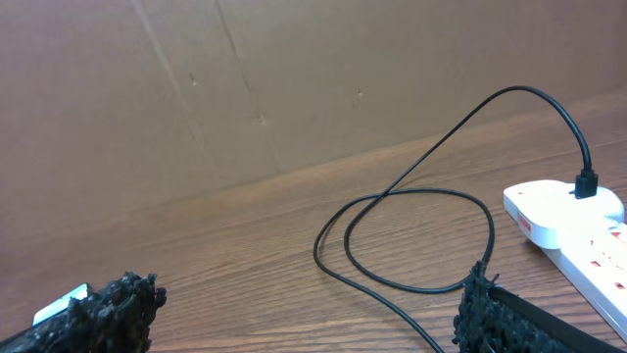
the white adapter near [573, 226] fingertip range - 272 mm
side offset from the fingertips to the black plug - Right by 225 mm
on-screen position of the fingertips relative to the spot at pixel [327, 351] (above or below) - Above
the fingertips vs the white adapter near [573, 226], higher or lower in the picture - Lower
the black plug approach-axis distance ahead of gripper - 163 mm
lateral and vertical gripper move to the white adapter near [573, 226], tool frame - Right by 216 mm / down by 74 mm
